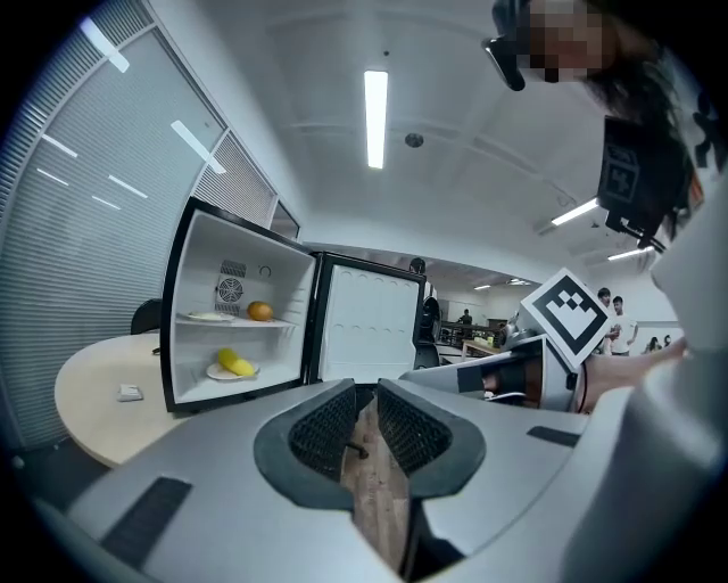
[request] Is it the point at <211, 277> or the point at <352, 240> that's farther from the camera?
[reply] the point at <352, 240>
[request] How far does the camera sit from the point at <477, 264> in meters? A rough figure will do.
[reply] 2.6 meters
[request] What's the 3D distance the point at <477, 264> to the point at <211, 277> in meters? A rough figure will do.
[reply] 3.3 meters
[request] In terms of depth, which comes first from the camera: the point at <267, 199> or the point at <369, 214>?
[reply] the point at <267, 199>
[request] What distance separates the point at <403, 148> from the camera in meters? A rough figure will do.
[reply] 1.8 meters
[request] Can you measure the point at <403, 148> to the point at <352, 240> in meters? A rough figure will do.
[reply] 1.5 meters
